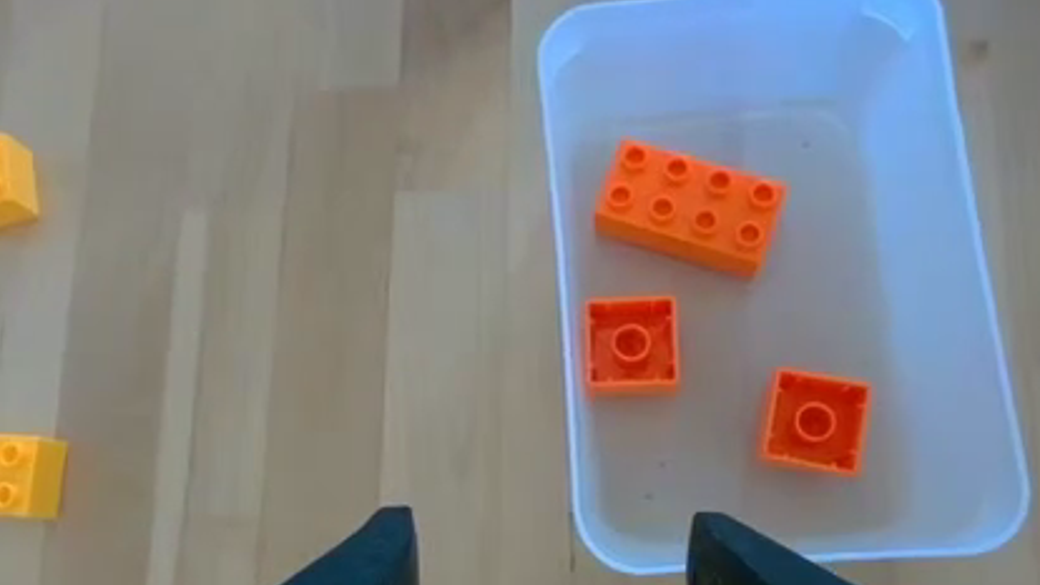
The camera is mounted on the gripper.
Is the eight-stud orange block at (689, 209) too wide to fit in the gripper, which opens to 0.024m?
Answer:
Yes.
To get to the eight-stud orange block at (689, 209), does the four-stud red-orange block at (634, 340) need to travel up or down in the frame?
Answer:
Up.
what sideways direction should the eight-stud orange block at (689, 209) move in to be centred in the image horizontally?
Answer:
Left.
